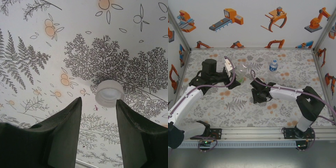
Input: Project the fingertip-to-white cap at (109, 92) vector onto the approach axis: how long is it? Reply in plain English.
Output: Measured along the approach axis, the fingertips are short of the white cap at (109, 92) by 1.1 centimetres.
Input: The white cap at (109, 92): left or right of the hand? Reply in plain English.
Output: From the hand's current position, the white cap at (109, 92) is to the right.
